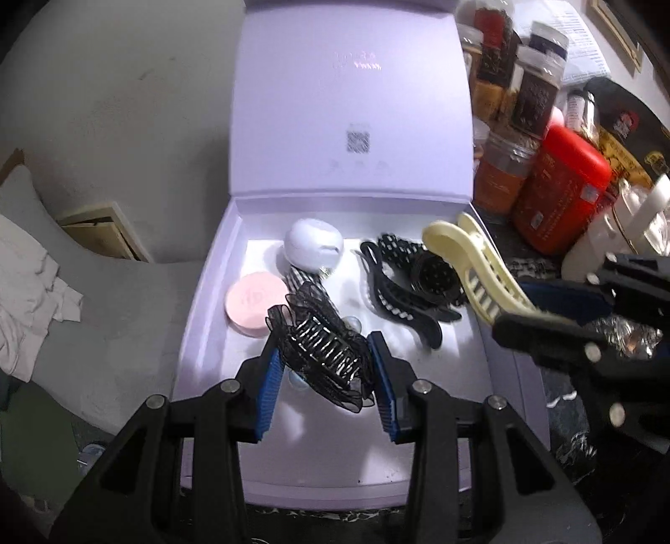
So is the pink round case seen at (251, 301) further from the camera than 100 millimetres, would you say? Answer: yep
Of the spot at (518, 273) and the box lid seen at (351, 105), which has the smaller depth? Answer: the box lid seen at (351, 105)
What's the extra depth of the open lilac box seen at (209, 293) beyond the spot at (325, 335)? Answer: 63 millimetres
